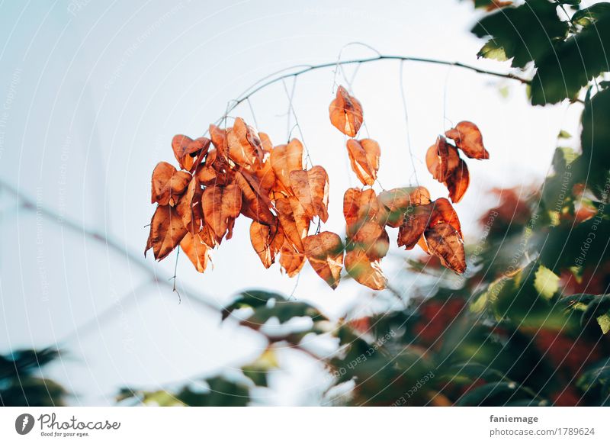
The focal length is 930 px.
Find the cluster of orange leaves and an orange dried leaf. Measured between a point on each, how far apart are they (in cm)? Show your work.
Cluster of orange leaves: pixel (303, 199), depth ≈ 69.7 cm
Orange dried leaf: pixel (221, 209), depth ≈ 69.9 cm
Offset across the image ≈ 6.2 cm
Depth offset = 69.9 - 69.7 = 0.2 cm
Distance = √(offset across the image² + depth offset²) = √(6.2² + 0.2²) = 6.2 cm
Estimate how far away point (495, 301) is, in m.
0.90
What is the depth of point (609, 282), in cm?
88.7
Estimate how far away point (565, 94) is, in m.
0.88
